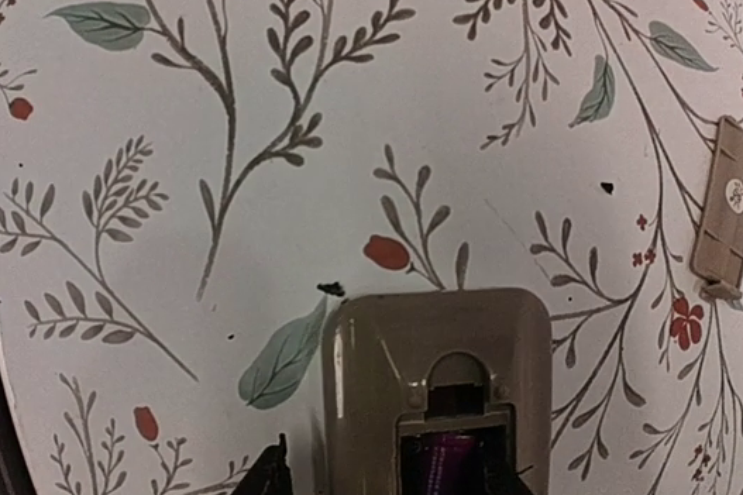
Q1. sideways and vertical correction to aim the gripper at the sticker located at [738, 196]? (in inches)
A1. 4.6 in right; 1.6 in up

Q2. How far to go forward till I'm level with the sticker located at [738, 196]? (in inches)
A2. about 2.0 in

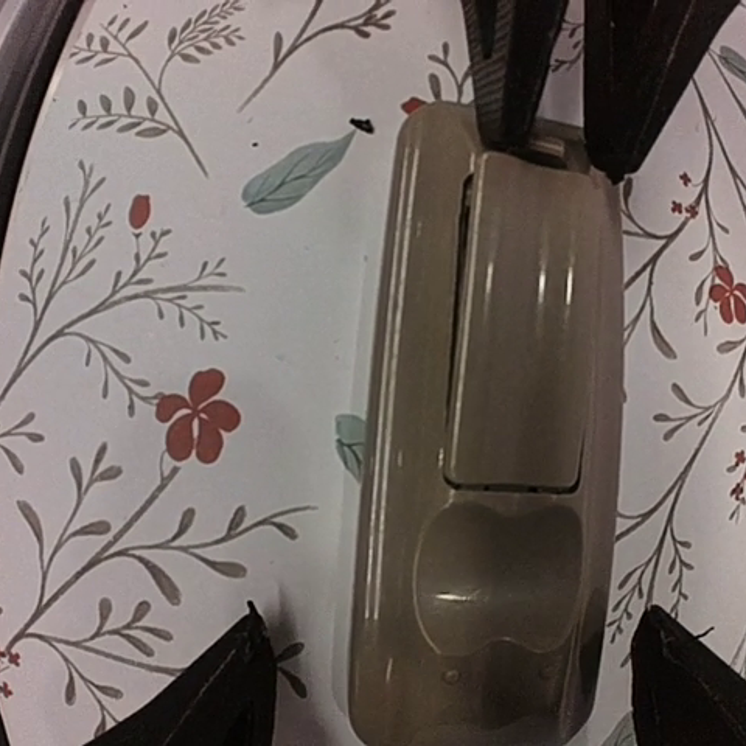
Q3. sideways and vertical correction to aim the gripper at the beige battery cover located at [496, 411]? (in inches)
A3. 0.3 in right; 1.8 in up

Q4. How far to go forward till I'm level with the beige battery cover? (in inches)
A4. about 0.4 in

